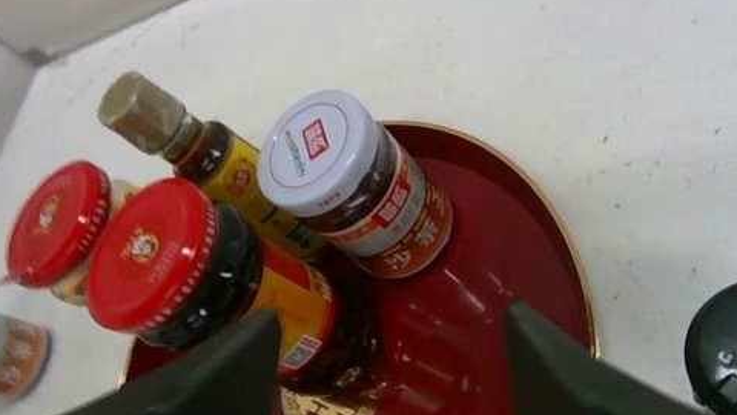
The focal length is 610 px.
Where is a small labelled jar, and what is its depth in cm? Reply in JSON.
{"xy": [62, 220], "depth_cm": 27.7}
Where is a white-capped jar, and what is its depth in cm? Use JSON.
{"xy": [335, 169], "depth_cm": 26.2}
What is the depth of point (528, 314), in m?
0.133
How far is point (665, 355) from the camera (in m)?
0.259
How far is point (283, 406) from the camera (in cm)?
34.4
